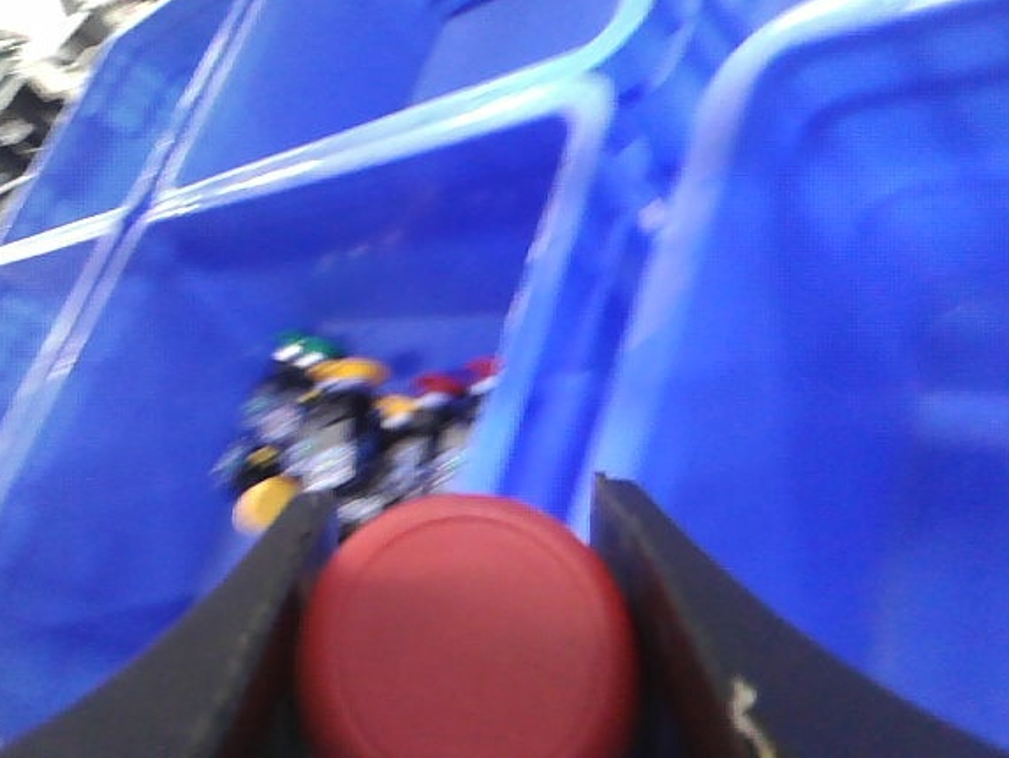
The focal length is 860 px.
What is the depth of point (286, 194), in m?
0.484
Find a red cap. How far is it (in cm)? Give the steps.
Position in the image: (465, 633)
Edge pixels: (303, 626), (629, 626)
Span in pixels = 629 − 303 = 326 px
True span ≈ 3.3 cm
Depth = focal length × true span ÷ span in pixels = 860 × 3.3 ÷ 326 = 8.7 cm
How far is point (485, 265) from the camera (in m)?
0.483
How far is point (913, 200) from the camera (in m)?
0.305
